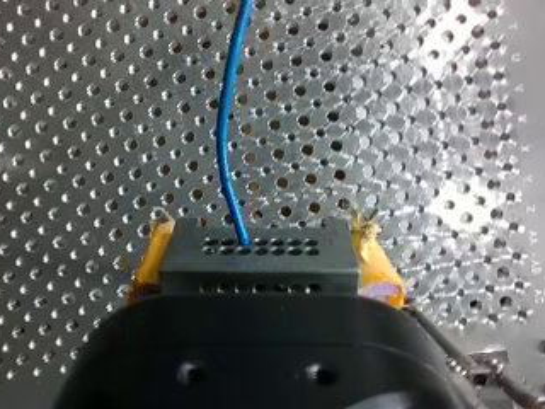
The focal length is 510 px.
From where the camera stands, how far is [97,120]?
35.4cm

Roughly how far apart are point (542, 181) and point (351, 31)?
0.528 feet

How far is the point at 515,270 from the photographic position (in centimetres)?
34.9

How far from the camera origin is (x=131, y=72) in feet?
1.150

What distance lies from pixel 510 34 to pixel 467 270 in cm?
15.7

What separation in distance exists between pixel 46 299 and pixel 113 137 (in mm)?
125

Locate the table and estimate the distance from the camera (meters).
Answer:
(453, 128), 0.345 meters

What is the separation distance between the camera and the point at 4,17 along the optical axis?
34.8 centimetres

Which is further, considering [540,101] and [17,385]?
[17,385]

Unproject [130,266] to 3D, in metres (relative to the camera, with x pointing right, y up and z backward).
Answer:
(-0.100, -0.044, -0.357)

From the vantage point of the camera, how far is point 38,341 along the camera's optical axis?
362 millimetres

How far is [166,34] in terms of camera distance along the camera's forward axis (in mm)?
346

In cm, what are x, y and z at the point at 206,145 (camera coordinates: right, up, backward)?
(-4.5, 4.0, -35.0)

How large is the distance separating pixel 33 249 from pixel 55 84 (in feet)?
0.384

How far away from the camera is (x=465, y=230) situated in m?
0.349

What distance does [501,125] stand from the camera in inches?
13.52
